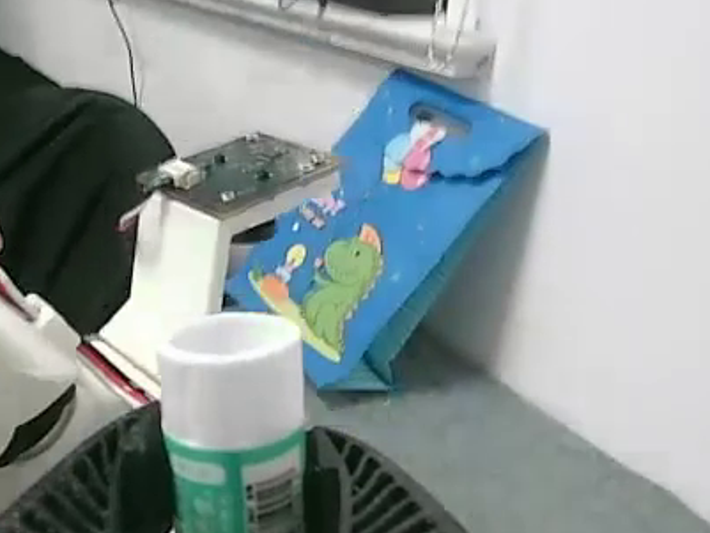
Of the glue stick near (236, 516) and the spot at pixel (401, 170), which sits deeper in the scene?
the spot at pixel (401, 170)
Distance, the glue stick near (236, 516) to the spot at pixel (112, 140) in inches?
about 34.8 inches
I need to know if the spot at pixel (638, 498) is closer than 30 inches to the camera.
yes
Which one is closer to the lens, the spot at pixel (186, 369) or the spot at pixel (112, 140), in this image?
the spot at pixel (186, 369)
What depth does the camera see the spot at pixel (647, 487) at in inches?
about 23.4 inches
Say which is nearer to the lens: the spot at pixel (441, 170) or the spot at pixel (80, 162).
the spot at pixel (441, 170)
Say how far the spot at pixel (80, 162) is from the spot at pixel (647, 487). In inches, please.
about 27.4 inches
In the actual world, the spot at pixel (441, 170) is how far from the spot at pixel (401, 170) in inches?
about 1.8 inches
